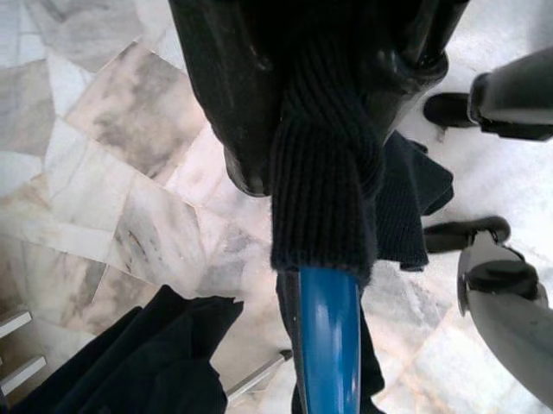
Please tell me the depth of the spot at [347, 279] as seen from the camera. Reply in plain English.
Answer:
59 mm or so.
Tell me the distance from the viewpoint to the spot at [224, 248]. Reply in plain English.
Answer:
Roughly 983 mm from the viewpoint.
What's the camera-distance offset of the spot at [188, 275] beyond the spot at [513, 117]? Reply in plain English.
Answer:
My estimate is 684 mm.
